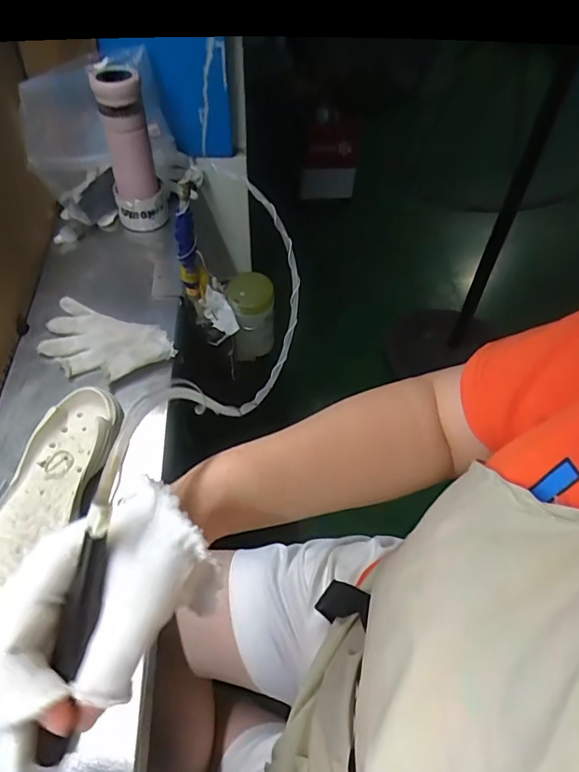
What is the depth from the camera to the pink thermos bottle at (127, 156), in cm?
76.2
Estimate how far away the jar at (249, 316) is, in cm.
85.7
